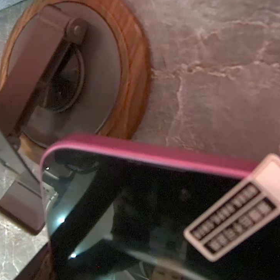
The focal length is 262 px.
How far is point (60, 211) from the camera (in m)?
0.075
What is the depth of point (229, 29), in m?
0.115
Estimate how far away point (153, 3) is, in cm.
12.8
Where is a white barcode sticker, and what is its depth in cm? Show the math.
Pixel: (243, 208)
Edges: (228, 191), (261, 228)
Apparent size = √((261 - 228)² + (228 - 191)²) = 50 px
Physical size ≈ 1.1 cm
Depth = focal length × physical size / apparent size = 262 × 1.1 / 50 = 5.8 cm
